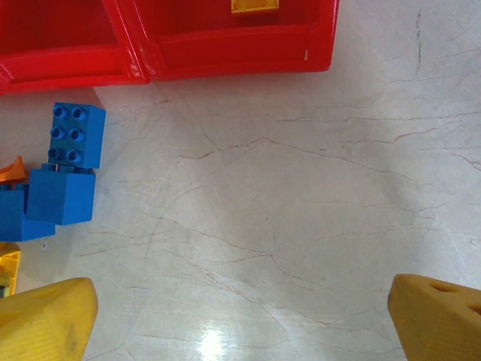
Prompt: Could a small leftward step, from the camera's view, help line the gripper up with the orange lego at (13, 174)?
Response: yes

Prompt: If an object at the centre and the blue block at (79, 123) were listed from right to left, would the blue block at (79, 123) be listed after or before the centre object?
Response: after

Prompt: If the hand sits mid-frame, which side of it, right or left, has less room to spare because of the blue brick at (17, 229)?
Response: left

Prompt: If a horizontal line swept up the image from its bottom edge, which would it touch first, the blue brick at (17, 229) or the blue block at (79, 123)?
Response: the blue brick

